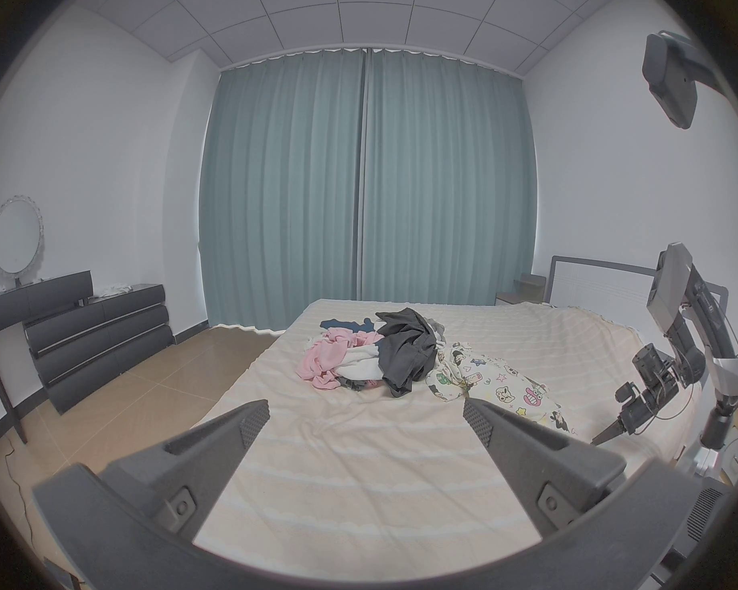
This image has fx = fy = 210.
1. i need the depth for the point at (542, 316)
The distance between the lens and the point at (542, 316) is 1.12 m.
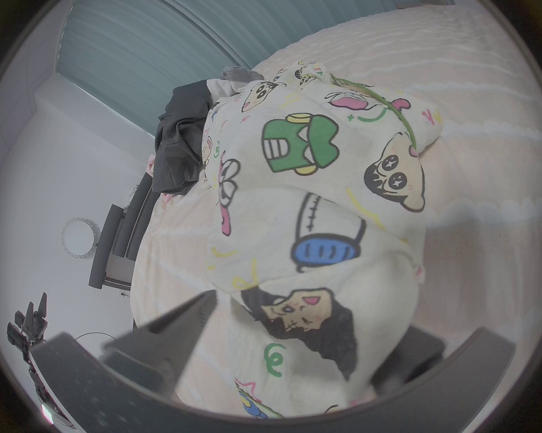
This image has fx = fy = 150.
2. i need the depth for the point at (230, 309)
The distance between the lens and the point at (230, 309) is 0.13 m.
